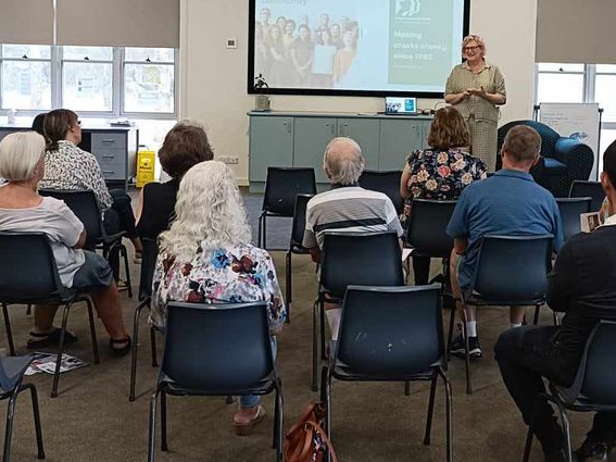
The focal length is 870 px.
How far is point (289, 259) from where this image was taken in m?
5.05

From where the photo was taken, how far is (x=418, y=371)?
325 centimetres

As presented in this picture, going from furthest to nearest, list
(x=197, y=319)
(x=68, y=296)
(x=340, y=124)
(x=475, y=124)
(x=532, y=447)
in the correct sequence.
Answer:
(x=340, y=124) → (x=475, y=124) → (x=68, y=296) → (x=532, y=447) → (x=197, y=319)

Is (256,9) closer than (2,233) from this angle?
No

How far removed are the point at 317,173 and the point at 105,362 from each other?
581 centimetres

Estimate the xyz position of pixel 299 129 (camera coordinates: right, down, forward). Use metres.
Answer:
(-0.10, -1.18, 10.04)

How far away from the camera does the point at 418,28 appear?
33.4 ft

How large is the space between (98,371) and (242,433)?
3.48 ft

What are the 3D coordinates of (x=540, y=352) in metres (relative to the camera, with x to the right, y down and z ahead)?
(0.83, 0.43, 3.11)

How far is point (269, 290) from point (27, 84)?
8730mm

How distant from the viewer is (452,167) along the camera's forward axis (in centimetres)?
492

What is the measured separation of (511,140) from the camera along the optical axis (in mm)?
4178

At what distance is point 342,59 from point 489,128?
8.76 feet

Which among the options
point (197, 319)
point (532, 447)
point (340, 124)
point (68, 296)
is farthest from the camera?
point (340, 124)

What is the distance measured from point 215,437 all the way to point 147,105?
797 cm

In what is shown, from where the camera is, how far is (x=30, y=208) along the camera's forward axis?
420 centimetres

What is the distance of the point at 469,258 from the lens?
414 centimetres

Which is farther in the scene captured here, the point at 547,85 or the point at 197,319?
the point at 547,85

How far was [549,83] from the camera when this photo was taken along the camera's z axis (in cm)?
1038

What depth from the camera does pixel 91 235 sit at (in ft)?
16.5

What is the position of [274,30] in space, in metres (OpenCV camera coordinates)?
(-0.41, -2.42, 10.39)

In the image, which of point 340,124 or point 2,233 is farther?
point 340,124

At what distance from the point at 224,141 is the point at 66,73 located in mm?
2249
